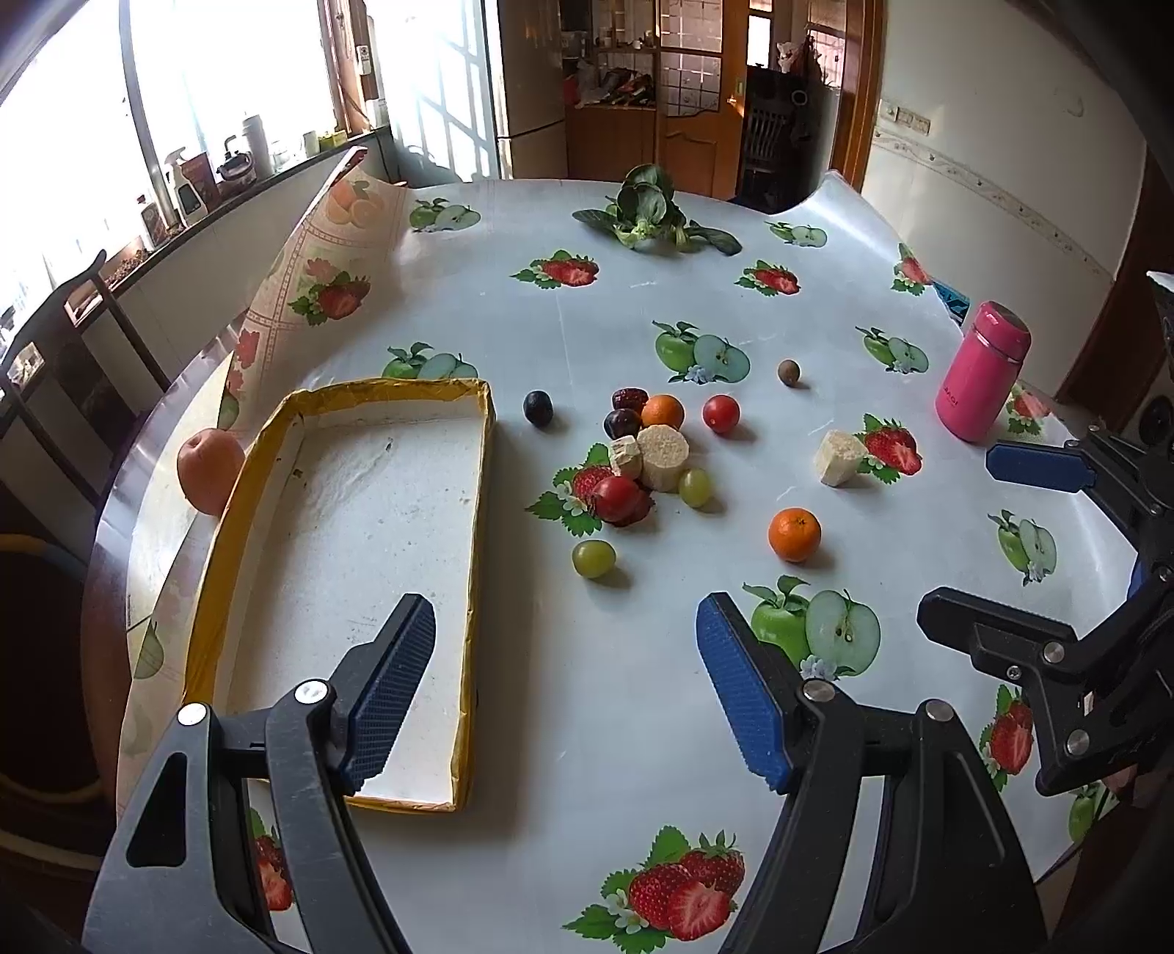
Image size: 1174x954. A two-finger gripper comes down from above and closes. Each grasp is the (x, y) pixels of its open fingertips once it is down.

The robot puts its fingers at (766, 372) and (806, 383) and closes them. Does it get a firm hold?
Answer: Yes

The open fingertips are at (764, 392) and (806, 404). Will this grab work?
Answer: No

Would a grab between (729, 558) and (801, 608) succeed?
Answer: No

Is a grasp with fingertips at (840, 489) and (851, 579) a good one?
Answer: No

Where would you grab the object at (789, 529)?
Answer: [[755, 520], [825, 564]]

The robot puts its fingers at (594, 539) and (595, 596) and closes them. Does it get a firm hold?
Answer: Yes

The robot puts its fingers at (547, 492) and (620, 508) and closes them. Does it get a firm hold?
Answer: No

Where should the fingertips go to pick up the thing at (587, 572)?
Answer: [[552, 583], [632, 544]]

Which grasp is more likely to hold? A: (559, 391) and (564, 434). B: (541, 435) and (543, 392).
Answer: B

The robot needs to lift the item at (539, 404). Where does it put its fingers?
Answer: [[511, 415], [564, 409]]

